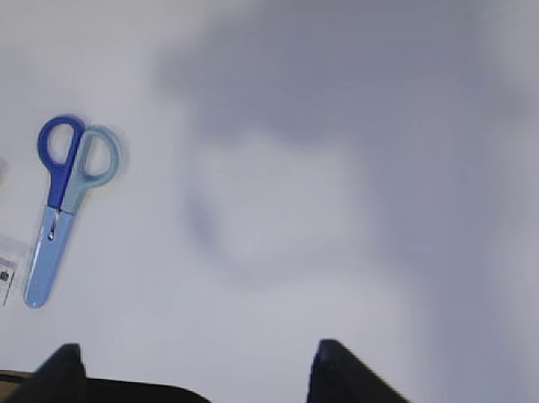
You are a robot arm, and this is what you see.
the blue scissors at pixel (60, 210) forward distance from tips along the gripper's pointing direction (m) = 0.207
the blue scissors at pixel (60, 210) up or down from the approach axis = down
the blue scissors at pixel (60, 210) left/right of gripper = left
